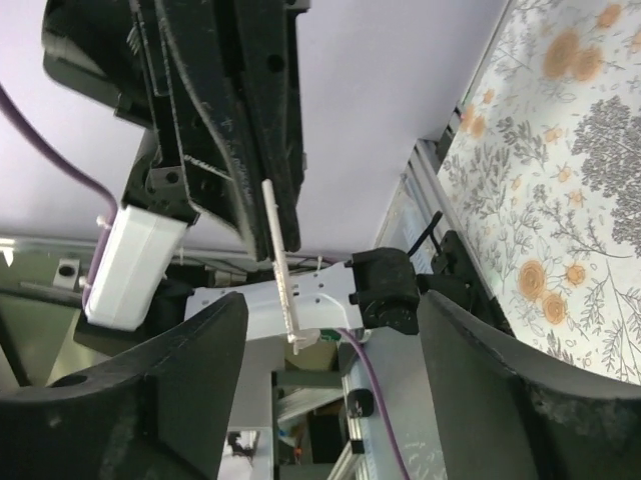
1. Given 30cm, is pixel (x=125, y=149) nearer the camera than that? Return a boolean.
false
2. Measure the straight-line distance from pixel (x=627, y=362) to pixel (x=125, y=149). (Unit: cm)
about 69.3cm
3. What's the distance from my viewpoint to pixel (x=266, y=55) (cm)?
about 18.1cm
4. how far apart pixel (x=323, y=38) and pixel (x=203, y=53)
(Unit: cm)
about 46.4cm
